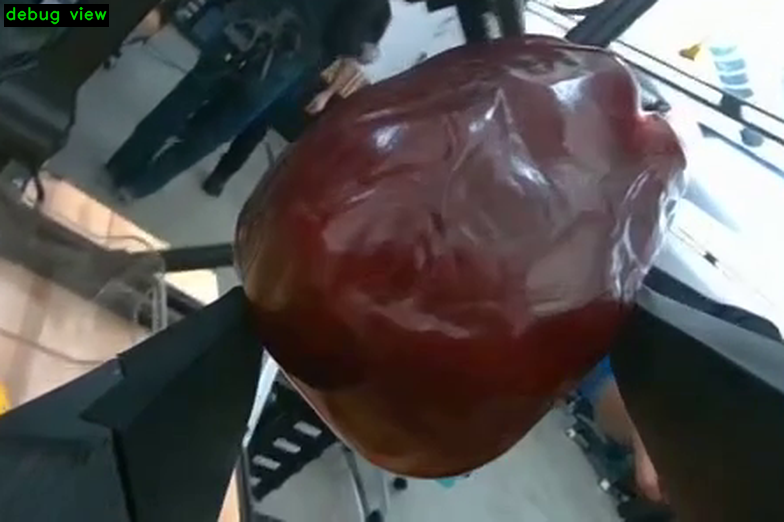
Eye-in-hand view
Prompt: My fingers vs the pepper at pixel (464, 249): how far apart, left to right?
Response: 0.1 cm right.

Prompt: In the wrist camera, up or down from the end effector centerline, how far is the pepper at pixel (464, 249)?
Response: 2.2 cm up.

